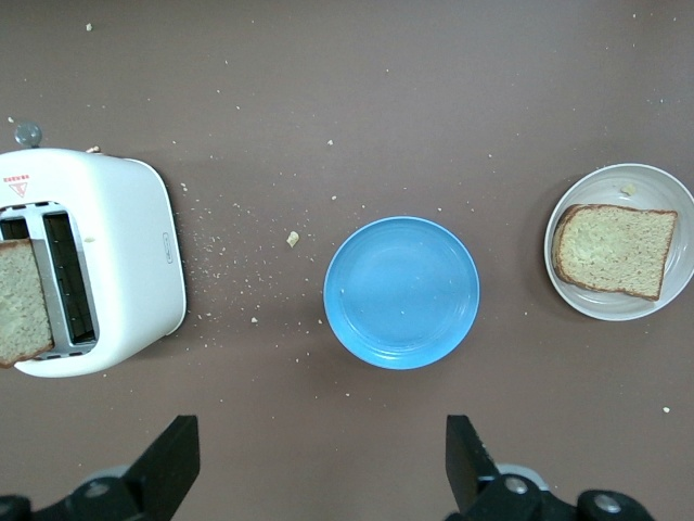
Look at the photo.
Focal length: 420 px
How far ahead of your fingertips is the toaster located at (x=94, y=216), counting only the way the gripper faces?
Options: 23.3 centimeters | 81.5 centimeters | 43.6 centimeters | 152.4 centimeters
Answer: 23.3 centimeters
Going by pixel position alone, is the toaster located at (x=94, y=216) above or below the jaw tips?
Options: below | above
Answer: above
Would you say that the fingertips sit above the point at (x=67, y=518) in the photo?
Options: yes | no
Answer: yes
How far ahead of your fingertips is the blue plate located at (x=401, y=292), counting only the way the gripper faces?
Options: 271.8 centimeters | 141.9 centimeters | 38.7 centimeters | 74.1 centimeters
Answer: 38.7 centimeters
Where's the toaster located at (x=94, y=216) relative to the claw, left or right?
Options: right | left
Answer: left
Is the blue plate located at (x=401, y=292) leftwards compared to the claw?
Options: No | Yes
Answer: No
